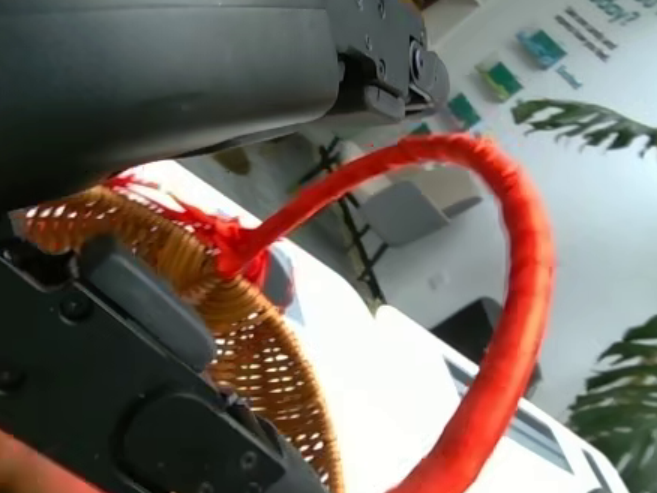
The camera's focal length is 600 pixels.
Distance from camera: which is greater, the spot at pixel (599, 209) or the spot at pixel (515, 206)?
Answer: the spot at pixel (599, 209)
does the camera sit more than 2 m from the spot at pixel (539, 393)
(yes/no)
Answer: yes
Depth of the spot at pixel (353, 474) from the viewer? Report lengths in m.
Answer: approx. 0.40 m
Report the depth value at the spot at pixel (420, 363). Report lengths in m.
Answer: approx. 0.65 m
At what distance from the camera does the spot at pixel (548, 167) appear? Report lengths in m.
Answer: approx. 2.86 m
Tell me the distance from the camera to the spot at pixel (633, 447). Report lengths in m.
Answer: approx. 1.22 m
